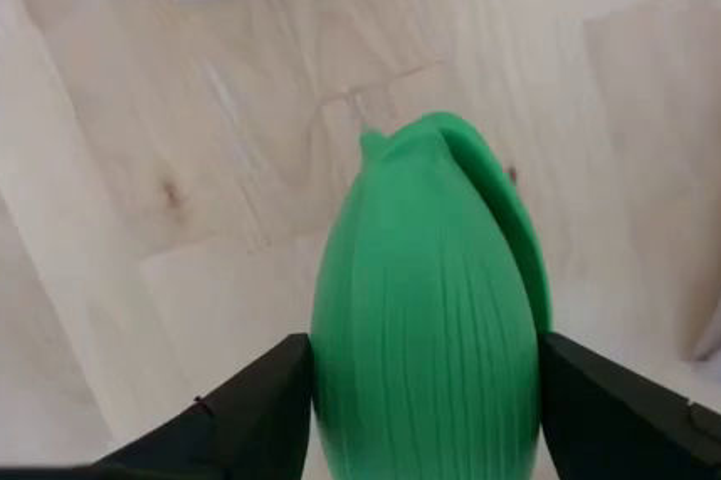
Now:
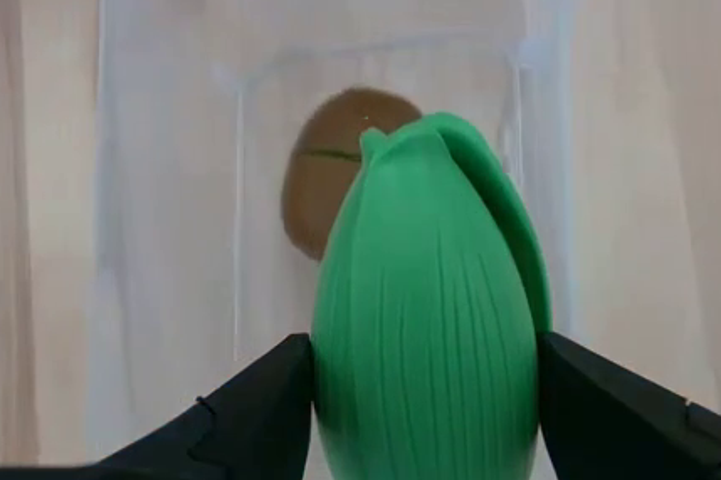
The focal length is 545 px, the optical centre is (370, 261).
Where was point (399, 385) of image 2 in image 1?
moved
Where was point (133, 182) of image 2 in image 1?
out of view
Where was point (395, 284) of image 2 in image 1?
moved
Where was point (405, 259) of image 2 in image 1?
moved
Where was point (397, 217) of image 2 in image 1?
moved
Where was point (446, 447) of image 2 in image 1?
moved
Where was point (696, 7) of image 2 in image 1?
out of view
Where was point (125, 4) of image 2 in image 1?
out of view
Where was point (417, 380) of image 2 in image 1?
moved
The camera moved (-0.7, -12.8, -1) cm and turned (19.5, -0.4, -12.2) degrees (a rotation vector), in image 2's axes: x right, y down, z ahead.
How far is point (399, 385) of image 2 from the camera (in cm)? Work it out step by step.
Same point in image 1: it moved, so can't triangulate
Depth by eye ≈ 8.8 cm
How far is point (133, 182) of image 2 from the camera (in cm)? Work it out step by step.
Same point in image 1: out of view, so can't triangulate
Depth by eye ≈ 24.9 cm
